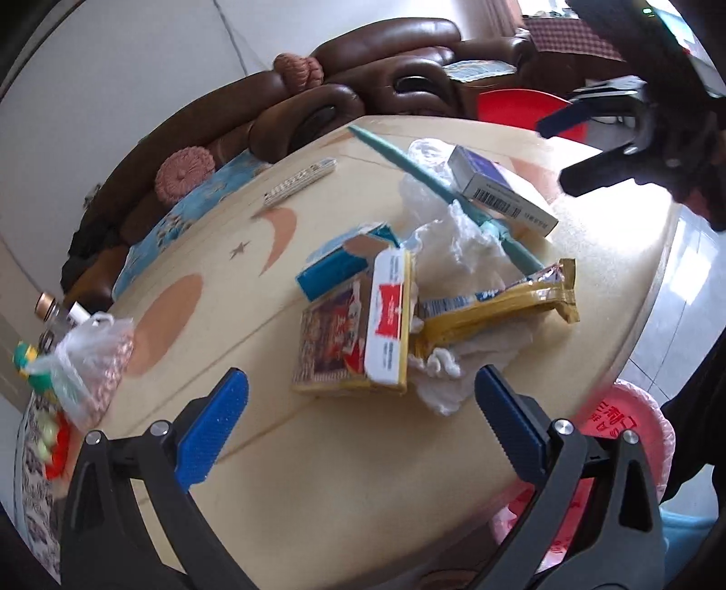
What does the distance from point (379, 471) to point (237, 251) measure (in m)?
0.358

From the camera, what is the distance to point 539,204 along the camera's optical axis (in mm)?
176

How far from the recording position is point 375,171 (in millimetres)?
386

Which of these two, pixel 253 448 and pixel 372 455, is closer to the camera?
pixel 372 455

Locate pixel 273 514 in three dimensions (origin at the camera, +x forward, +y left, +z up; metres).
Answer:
(0.129, 0.057, -0.141)

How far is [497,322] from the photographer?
0.442 feet

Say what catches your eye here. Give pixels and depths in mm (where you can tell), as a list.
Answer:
- cream table (254, 499): 138 mm
- teal stick (436, 182): 181 mm
- blue-and-white box (499, 191): 168 mm
- pink-lined bin (622, 422)
- blue box (338, 263): 150 mm
- yellow wrapper (499, 302): 131 mm

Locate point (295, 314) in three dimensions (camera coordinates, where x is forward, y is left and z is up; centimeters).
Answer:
(24.2, 6.0, -2.0)

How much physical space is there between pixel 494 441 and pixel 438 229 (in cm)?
11.9

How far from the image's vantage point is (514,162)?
27.9 centimetres

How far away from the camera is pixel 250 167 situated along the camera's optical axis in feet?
3.387

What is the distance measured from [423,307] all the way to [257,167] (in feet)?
3.675

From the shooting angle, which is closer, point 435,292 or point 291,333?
point 435,292

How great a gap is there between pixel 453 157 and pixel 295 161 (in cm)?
51.1

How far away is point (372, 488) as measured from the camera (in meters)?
0.127

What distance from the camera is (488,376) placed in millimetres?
99

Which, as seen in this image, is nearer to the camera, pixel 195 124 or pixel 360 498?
pixel 360 498

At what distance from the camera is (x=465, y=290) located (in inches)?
5.57
